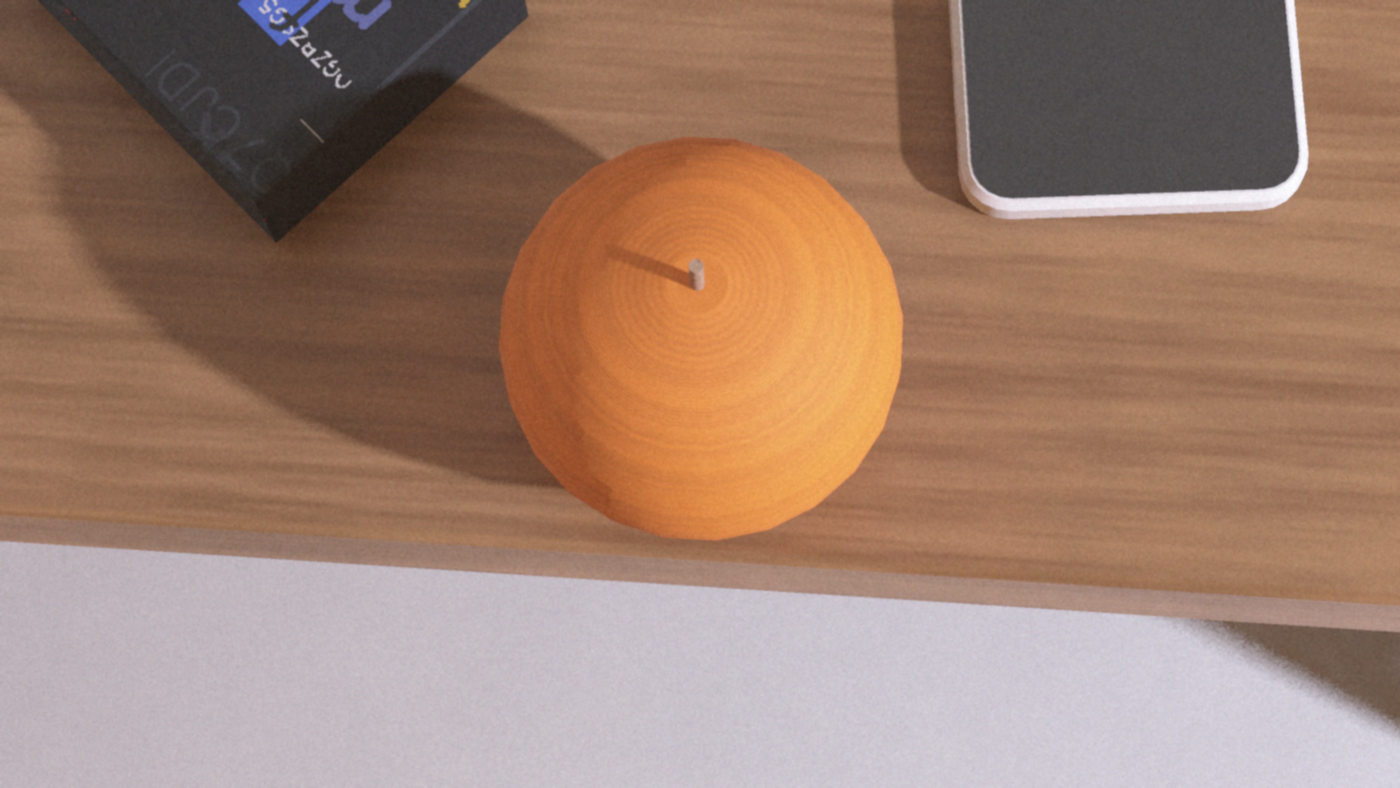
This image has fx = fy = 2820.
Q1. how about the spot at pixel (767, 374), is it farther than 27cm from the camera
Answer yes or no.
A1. Yes.

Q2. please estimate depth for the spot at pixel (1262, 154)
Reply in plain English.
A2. Measured from the camera, the spot at pixel (1262, 154) is 55.1cm away.

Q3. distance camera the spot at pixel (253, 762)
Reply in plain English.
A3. Measured from the camera, the spot at pixel (253, 762) is 123.8cm away.

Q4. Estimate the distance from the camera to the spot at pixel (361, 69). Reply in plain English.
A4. Looking through the camera, the spot at pixel (361, 69) is about 54.1cm away.

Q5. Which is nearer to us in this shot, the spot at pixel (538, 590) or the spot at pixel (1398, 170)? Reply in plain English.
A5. The nearer to the camera, of the spot at pixel (538, 590) and the spot at pixel (1398, 170), is the spot at pixel (1398, 170).

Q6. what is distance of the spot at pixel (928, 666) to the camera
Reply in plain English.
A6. Measured from the camera, the spot at pixel (928, 666) is 124.2cm away.

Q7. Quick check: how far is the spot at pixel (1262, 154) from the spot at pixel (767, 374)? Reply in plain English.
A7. Taking depth into account, the spot at pixel (1262, 154) and the spot at pixel (767, 374) are 12.7cm apart.

